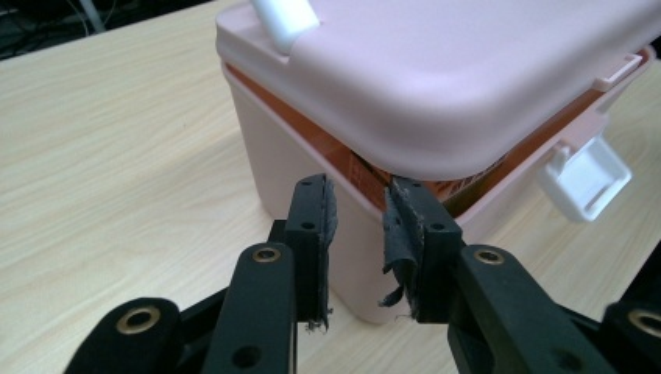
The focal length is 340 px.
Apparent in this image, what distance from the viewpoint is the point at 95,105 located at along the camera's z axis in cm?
35.7

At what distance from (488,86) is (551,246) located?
0.662ft

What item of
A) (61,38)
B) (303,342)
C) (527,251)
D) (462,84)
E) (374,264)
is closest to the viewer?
(462,84)

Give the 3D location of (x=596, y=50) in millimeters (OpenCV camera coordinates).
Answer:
(117, -60, 148)

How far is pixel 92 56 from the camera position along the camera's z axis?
16.44 inches

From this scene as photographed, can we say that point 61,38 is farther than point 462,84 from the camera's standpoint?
Yes

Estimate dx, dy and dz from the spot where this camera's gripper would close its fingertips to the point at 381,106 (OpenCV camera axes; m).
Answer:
(0.008, -0.035, 0.003)

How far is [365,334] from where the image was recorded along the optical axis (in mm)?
217

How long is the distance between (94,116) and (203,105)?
0.11m

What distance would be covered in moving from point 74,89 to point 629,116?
0.61 metres

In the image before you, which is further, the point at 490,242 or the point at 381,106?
the point at 490,242

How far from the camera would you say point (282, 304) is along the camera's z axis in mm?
57

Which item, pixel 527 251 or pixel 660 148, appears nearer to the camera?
pixel 527 251

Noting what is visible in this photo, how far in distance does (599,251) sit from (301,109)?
0.26 metres

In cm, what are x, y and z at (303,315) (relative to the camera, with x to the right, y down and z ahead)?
(-0.6, 3.0, 7.9)

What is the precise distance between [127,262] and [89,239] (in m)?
0.04

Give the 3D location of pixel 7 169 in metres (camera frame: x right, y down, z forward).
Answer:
(-0.288, -0.016, 0.299)

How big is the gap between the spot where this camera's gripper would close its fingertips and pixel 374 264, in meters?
0.04

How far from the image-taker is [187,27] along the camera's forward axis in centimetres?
46.7

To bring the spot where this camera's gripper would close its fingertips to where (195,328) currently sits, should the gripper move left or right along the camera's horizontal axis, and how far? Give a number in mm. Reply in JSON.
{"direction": "left", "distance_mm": 36}

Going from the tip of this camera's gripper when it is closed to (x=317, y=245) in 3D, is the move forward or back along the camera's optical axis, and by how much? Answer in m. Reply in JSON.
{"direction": "back", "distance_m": 0.037}

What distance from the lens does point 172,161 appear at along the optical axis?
30.9cm

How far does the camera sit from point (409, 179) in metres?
0.10

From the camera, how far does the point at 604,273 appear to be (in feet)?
0.81

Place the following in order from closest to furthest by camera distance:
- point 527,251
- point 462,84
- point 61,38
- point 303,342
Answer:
point 462,84 < point 303,342 < point 527,251 < point 61,38

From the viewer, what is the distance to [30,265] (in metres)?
0.24

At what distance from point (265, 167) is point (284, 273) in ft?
0.51
